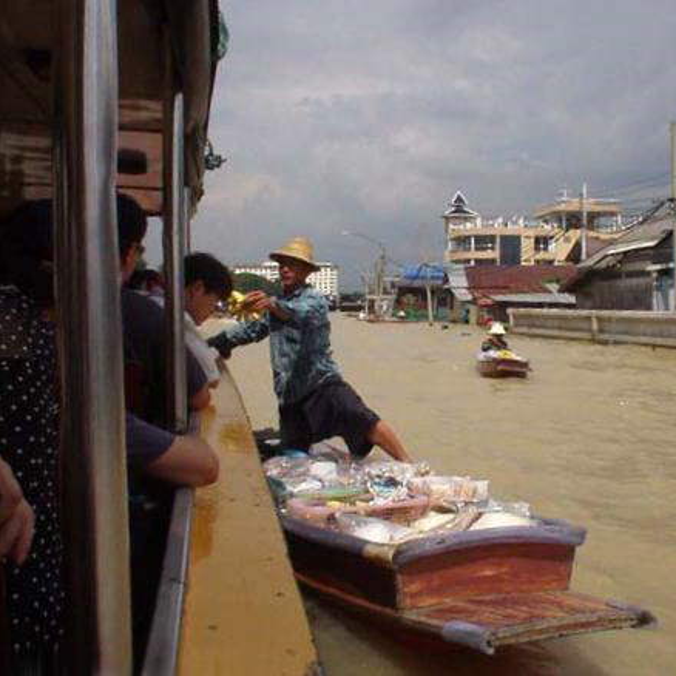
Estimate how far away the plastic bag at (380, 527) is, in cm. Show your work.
Opposite edges: (336, 516), (415, 537)
Real span: about 32.3 cm
Apparent span = sqrt((415 - 336)^2 + (537 - 516)^2) = 82 px
Focal length: about 880 px
Depth = focal length * real span / apparent span = 880 * 32.3 / 82 = 346.6 cm
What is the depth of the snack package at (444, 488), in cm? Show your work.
Opposite edges: (409, 487), (489, 490)
Real span: about 35.2 cm
Apparent span = sqrt((489 - 409)^2 + (490 - 487)^2) = 80 px
Depth = focal length * real span / apparent span = 880 * 35.2 / 80 = 387.2 cm
